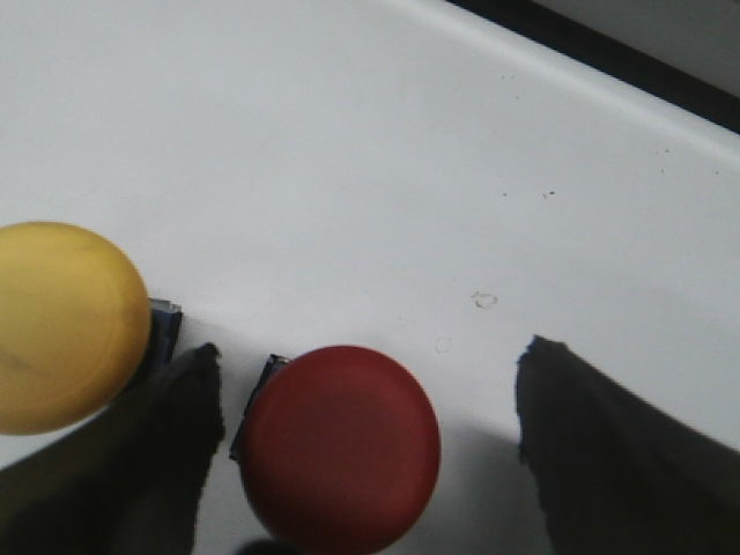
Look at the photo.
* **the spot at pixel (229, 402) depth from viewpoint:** 17.4 cm
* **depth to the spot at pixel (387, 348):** 19.0 cm
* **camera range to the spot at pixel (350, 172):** 20.5 cm
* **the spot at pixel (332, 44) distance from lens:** 21.8 cm
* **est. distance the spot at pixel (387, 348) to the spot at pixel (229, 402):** 5.3 cm
